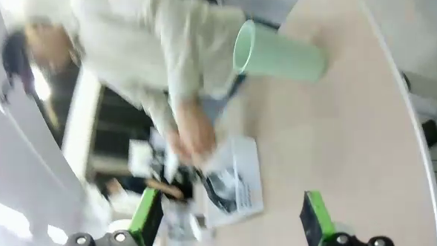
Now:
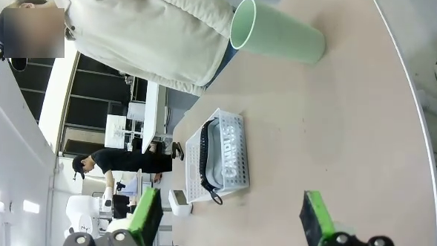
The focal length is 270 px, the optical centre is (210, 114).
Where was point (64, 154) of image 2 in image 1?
[91, 184]
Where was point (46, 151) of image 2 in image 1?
[71, 179]
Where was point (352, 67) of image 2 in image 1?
[351, 82]
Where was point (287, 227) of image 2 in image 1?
[299, 245]
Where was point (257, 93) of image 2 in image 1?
[267, 115]
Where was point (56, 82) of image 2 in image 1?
[79, 112]
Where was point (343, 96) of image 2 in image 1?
[344, 112]
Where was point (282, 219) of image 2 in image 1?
[294, 238]
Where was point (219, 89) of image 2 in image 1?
[233, 113]
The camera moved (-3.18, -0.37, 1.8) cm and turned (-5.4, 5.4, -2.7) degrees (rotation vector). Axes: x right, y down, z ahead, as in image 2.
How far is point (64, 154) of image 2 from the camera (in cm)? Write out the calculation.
Same point in image 1: (91, 184)
Lens distortion: too large to triangulate
Depth by eye ≈ 474.6 cm
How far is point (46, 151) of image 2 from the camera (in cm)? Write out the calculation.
Same point in image 1: (71, 179)
Lens distortion: too large to triangulate
Depth by eye ≈ 459.0 cm
